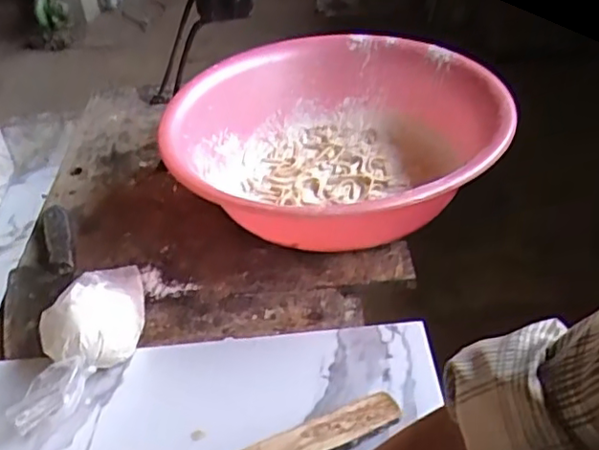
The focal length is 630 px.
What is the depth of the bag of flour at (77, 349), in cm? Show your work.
Opposite edges: (7, 415), (143, 287)
Actual size ≈ 18.4 cm
Apparent size = sqrt((143 - 7)^2 + (415 - 287)^2) = 187 px
Distance from the camera = focal length * actual size / apparent size = 630 * 18.4 / 187 = 62.0 cm
